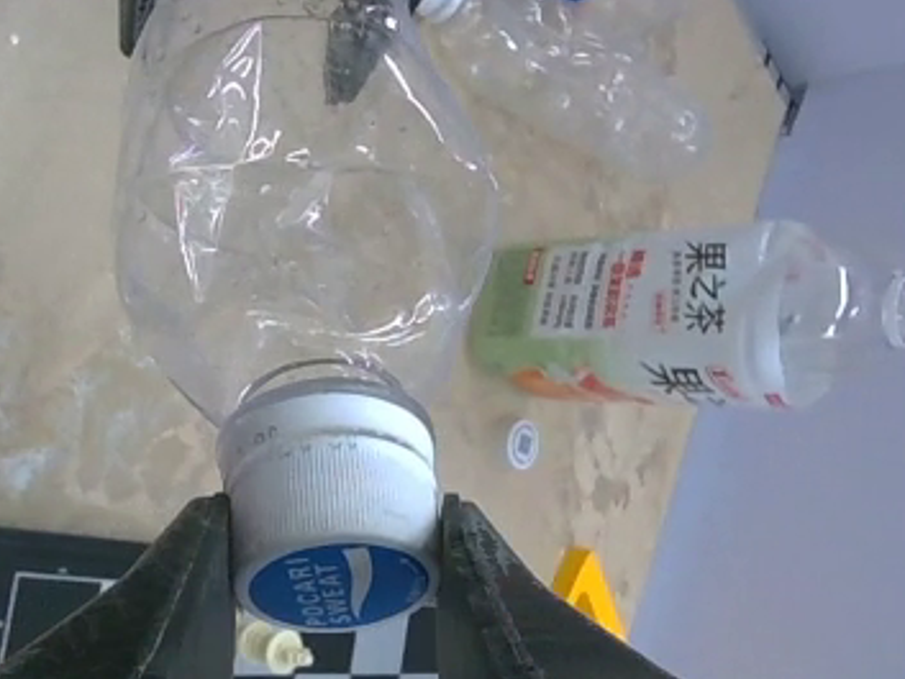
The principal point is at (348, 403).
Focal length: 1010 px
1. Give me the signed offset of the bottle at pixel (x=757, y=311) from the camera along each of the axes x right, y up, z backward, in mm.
(182, 41, -447)
